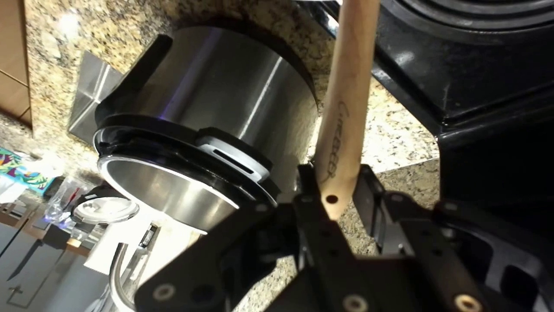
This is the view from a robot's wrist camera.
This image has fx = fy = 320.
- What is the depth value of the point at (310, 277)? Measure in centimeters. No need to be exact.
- The camera is 9 centimeters from the point at (310, 277).
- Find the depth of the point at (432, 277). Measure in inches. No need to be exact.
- Close to 3 inches.
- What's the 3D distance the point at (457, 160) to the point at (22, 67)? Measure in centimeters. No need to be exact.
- Roughly 138 centimeters.
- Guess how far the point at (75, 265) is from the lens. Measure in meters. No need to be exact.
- Somewhere near 4.10 meters.
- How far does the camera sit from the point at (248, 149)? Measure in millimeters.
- Its depth is about 271 millimeters.
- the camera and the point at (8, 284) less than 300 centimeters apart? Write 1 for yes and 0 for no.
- 0
